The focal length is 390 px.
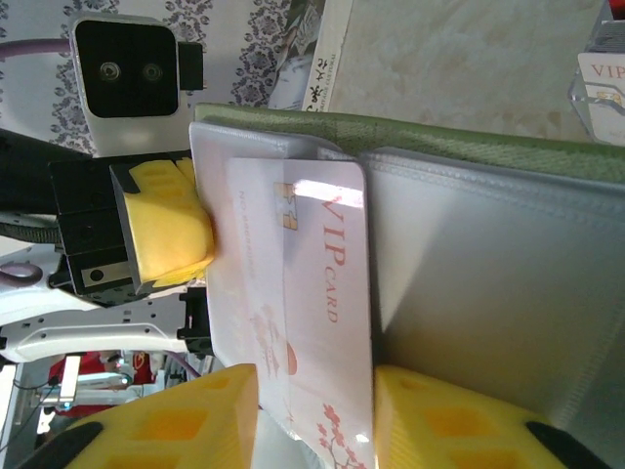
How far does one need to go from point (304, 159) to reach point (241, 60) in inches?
26.51

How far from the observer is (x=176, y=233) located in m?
0.136

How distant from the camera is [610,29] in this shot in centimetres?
17.2

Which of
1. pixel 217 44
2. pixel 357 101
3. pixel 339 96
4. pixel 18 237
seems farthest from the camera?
pixel 217 44

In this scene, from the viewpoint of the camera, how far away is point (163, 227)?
13.7cm

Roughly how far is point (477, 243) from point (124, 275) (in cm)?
18.4

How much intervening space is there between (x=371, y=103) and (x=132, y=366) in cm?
123.4

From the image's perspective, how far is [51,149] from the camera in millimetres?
238

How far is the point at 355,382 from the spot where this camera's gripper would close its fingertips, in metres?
0.010

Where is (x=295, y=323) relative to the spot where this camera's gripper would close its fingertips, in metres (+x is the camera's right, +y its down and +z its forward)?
(-0.006, -0.011, 0.016)

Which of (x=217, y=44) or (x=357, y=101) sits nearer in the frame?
(x=357, y=101)

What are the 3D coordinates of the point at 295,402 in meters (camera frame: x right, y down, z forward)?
(-0.005, 0.051, 0.118)

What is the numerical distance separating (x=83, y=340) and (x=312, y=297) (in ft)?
1.398

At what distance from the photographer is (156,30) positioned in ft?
0.560

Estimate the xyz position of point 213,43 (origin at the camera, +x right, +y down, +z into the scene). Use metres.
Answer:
(-0.170, -0.335, 0.655)

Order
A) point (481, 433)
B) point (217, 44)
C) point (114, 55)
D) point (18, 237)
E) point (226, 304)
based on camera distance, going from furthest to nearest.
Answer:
point (217, 44)
point (18, 237)
point (114, 55)
point (226, 304)
point (481, 433)

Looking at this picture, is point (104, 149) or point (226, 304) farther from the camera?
point (104, 149)

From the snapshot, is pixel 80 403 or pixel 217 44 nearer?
pixel 217 44

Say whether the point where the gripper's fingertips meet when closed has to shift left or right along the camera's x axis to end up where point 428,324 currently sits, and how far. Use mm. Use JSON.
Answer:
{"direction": "right", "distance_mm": 24}

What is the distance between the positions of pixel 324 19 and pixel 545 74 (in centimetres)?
36.0

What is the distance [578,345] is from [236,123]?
0.099m

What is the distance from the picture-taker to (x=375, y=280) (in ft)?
0.287

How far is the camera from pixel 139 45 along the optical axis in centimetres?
17.0

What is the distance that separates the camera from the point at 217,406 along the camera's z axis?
0.226 feet

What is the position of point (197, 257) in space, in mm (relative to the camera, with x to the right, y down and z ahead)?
(-41, 7, 137)

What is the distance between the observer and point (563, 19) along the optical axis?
0.825 feet

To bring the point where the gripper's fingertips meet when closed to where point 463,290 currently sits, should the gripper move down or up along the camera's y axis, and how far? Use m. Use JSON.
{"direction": "up", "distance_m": 0.025}
